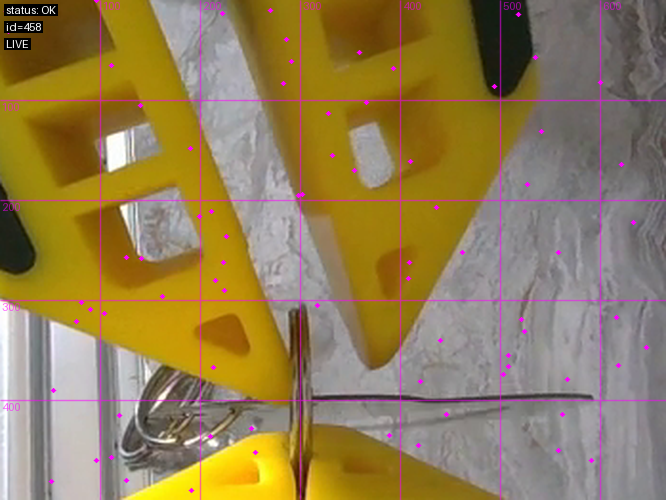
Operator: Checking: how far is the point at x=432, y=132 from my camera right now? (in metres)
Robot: 0.084 meters
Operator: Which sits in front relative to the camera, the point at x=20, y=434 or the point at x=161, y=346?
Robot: the point at x=161, y=346
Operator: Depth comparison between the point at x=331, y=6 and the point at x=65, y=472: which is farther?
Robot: the point at x=65, y=472
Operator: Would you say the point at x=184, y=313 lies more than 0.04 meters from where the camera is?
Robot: yep
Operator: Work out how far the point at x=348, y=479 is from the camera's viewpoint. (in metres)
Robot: 0.080 meters
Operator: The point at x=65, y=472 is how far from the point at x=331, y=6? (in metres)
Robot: 0.298 meters
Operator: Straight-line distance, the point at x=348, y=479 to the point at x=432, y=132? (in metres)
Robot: 0.039 meters
